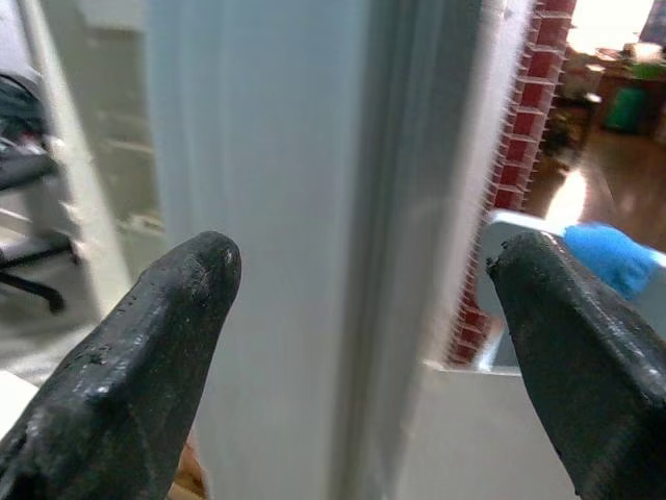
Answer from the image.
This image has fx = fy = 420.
pixel (313, 200) distance to camera (cm): 18
pixel (593, 409) distance from pixel (568, 39) (cm): 82
sensor-to-pixel (332, 459) distance (cm): 26
farthest of pixel (593, 409) and pixel (358, 346): pixel (358, 346)
